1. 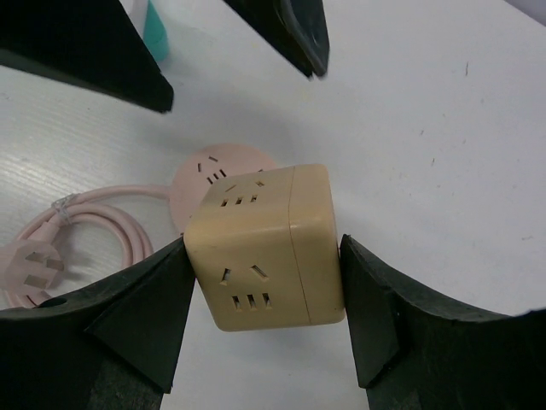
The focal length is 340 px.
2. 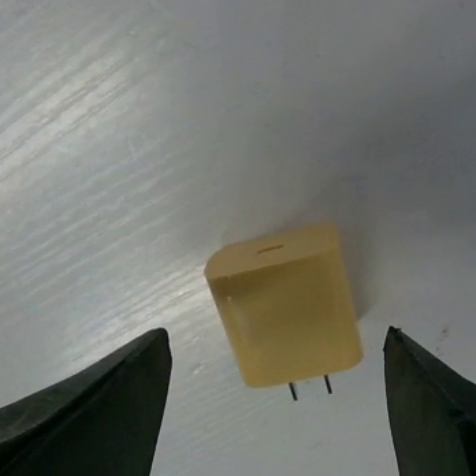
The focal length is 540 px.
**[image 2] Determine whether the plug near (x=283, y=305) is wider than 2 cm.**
Yes

